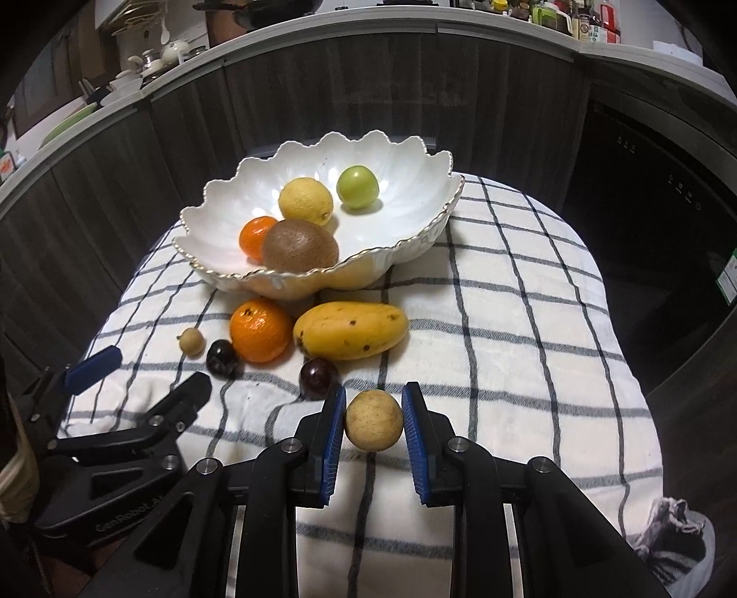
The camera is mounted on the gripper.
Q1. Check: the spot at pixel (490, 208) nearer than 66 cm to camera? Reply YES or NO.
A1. YES

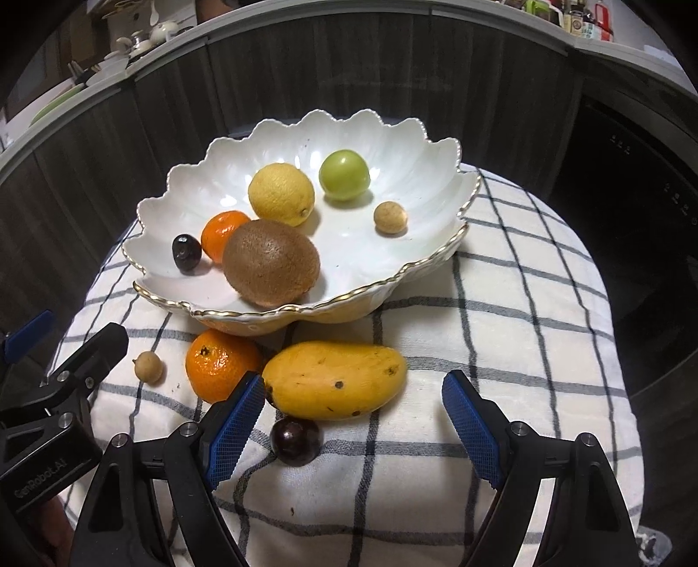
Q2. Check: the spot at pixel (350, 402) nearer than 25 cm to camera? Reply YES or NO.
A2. YES

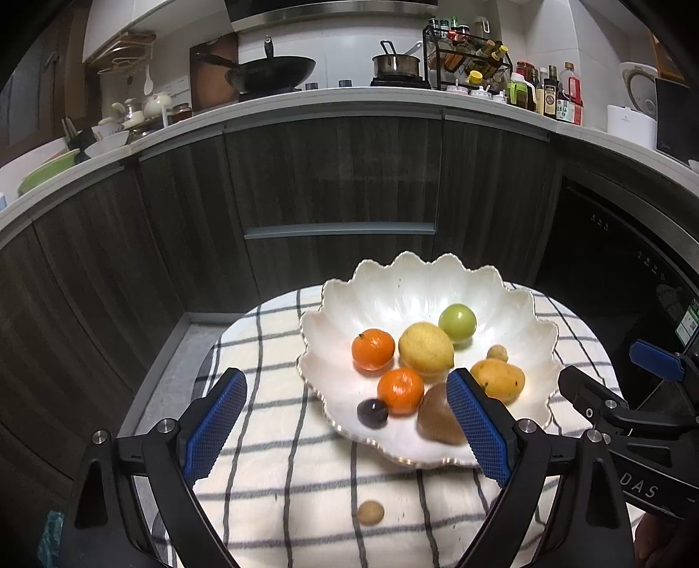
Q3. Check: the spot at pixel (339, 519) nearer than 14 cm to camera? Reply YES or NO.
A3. NO

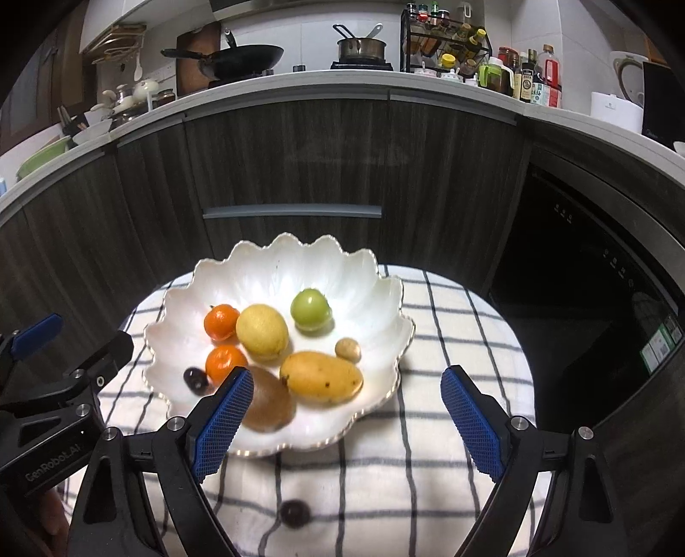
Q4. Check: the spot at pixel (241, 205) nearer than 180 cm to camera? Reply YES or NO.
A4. YES

